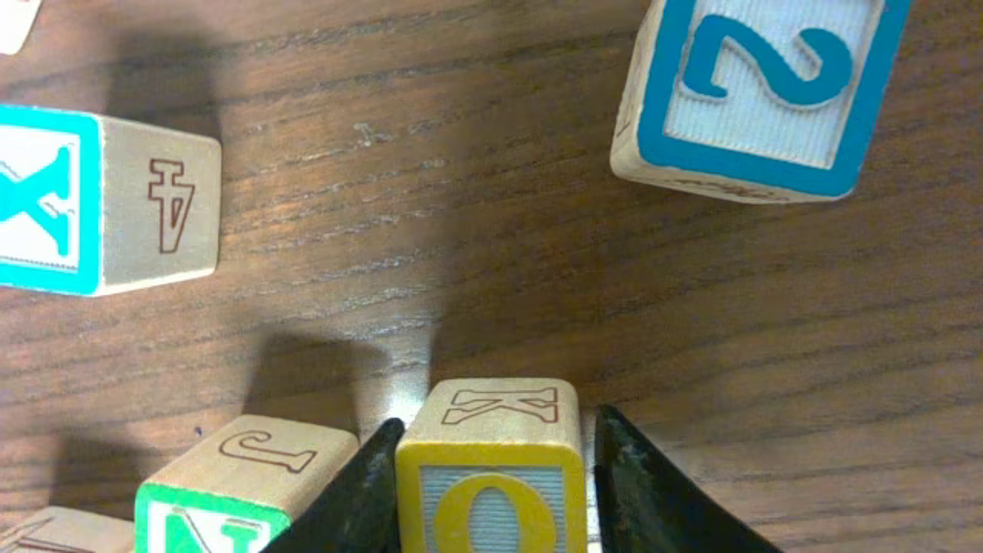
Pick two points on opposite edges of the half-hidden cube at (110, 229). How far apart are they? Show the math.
Physical span ≈ 3.0 cm
Opposite edges: (110, 119), (110, 292)
Span in pixels = 292 - 119 = 173 px
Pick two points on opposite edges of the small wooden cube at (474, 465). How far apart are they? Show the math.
Physical span ≈ 2.9 cm
Opposite edges: (397, 465), (582, 465)
Span in pixels = 582 - 397 = 185 px
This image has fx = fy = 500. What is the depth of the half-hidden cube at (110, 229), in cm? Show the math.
Distance = focal length · physical span / span in pixels = 500 · 3.0 / 173 = 8.7 cm
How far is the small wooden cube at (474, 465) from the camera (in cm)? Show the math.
Distance = focal length · physical span / span in pixels = 500 · 2.9 / 185 = 7.8 cm
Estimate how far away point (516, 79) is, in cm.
10.3
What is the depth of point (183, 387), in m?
0.119
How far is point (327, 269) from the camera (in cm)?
11.2
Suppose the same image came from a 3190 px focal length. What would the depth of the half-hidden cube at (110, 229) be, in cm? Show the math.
Distance = focal length · physical span / span in pixels = 3190 · 3.0 / 173 = 55.3 cm
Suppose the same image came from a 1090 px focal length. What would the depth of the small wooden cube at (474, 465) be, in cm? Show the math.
Distance = focal length · physical span / span in pixels = 1090 · 2.9 / 185 = 17.1 cm
